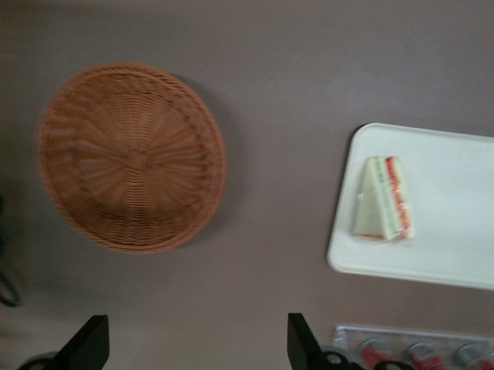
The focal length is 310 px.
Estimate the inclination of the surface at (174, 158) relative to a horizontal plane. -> 2°.
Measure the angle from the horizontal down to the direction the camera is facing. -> 77°.
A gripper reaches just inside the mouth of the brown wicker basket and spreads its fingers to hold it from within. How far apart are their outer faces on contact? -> 27.5 centimeters.
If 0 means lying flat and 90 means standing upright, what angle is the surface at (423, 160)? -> 0°.
